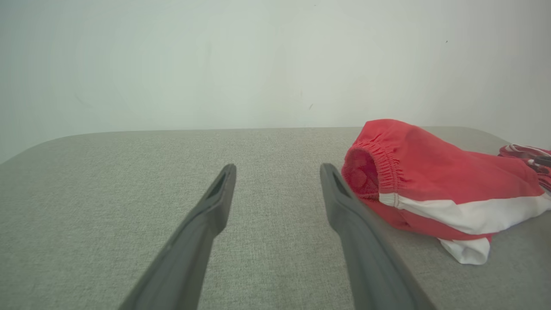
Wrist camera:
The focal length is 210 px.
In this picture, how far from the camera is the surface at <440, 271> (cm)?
18.8 centimetres
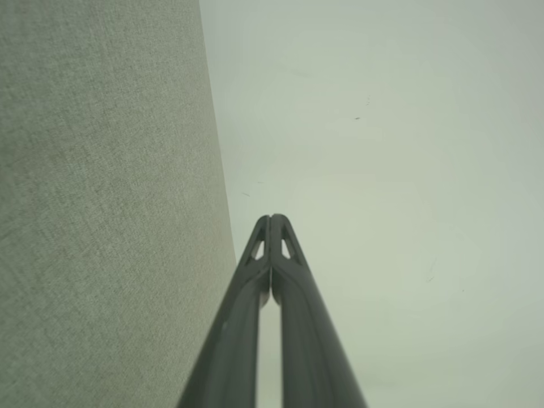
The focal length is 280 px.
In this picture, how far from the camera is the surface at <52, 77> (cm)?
15.6 centimetres
